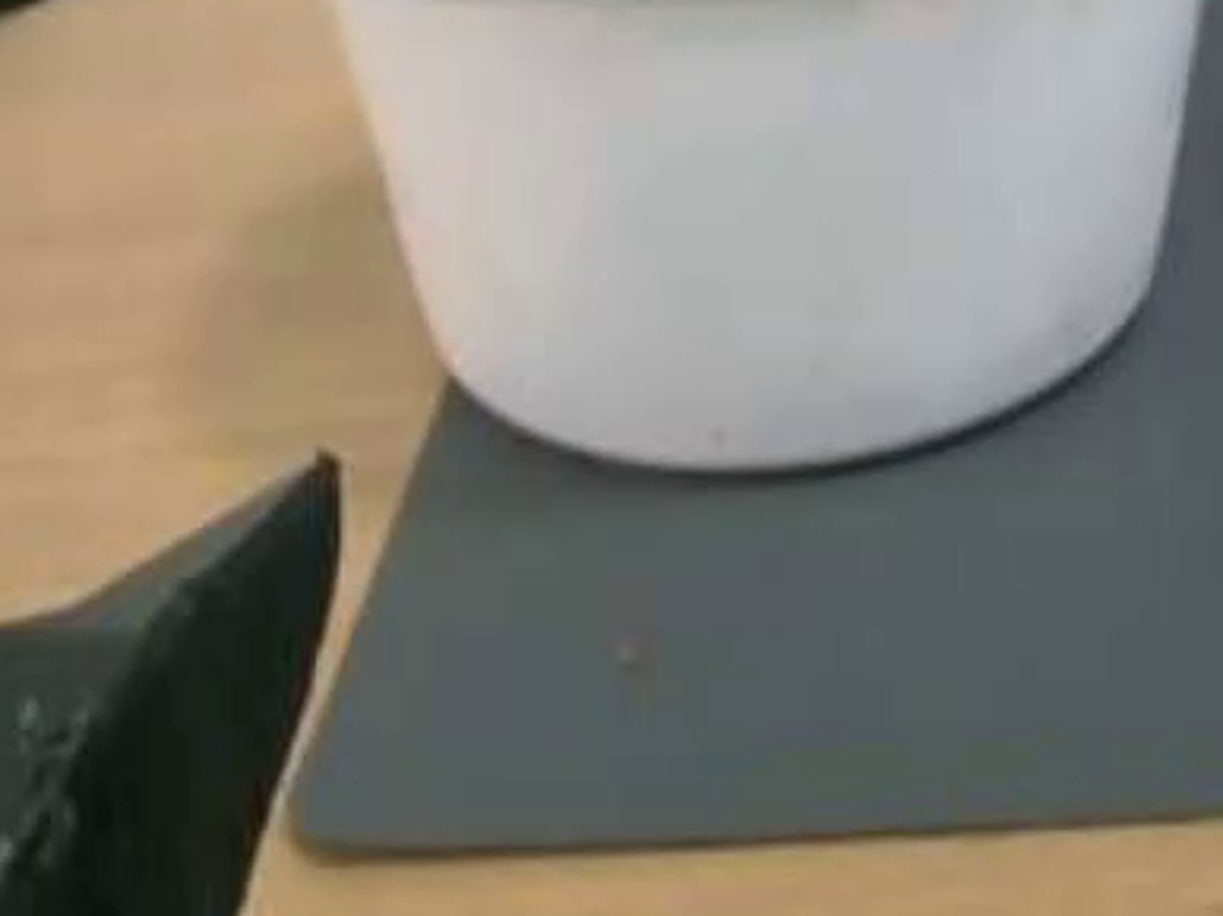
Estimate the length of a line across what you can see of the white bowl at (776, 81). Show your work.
Real size ≈ 18.1 cm
Edge pixels: (366, 110), (1189, 52)
Apparent size = sqrt((1189 - 366)^2 + (110 - 52)^2) = 825 px
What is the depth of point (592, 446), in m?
0.349
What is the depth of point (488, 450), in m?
0.367
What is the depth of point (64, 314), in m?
0.448
